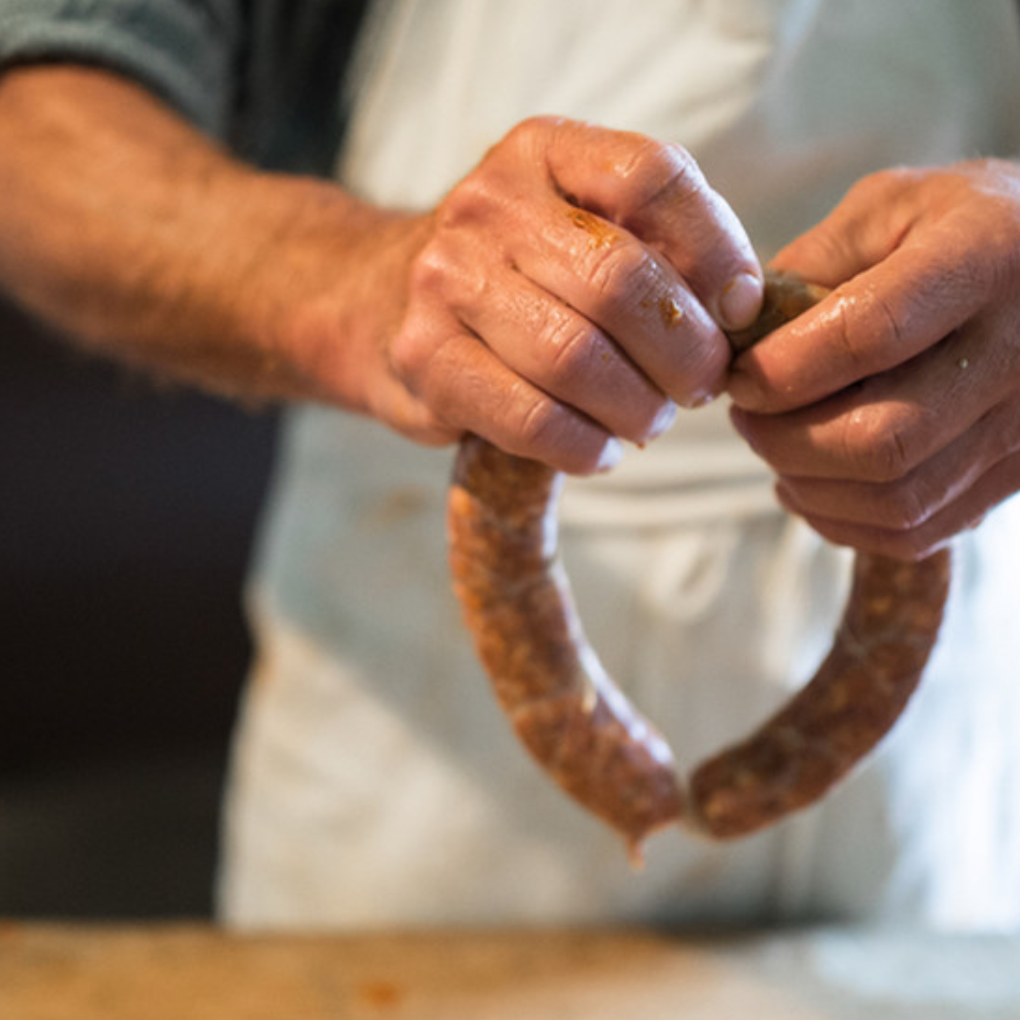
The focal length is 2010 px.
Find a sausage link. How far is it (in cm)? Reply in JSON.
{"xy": [595, 703], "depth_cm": 62.6}
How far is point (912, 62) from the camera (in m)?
0.75
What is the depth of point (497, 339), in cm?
54.8
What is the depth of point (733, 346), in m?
0.55
